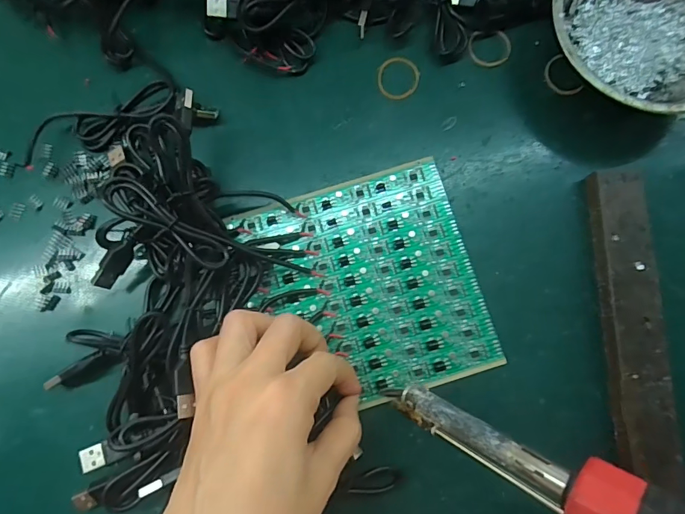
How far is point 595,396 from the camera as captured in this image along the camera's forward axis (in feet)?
0.880

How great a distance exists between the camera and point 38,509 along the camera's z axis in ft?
0.865

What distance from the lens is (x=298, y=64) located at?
1.002 feet

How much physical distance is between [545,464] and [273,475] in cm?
11.9

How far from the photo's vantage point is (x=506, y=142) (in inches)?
11.77

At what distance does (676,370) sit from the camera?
0.270 metres

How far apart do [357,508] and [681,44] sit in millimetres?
371

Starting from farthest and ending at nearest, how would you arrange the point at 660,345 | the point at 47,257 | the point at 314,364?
the point at 47,257 → the point at 660,345 → the point at 314,364

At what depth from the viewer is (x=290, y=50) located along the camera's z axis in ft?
0.995

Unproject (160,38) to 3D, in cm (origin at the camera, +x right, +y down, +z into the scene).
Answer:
(-13.1, -15.7, 31.5)

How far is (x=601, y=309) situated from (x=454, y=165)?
12.9 centimetres

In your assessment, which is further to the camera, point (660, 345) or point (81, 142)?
point (81, 142)

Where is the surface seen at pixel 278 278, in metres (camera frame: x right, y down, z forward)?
(-0.041, 0.014, 0.283)

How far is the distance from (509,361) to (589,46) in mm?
219

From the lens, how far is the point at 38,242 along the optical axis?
0.288m

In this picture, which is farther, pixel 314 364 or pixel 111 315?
pixel 111 315

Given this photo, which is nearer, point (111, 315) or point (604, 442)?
point (604, 442)

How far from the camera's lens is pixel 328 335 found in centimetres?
27.8

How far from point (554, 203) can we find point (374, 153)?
12.5 cm

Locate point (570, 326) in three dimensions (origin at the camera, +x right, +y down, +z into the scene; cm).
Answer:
(14.3, 4.3, 27.4)

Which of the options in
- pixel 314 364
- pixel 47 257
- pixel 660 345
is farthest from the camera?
pixel 47 257

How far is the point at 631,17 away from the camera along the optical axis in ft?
0.982

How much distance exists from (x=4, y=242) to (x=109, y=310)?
0.269 feet
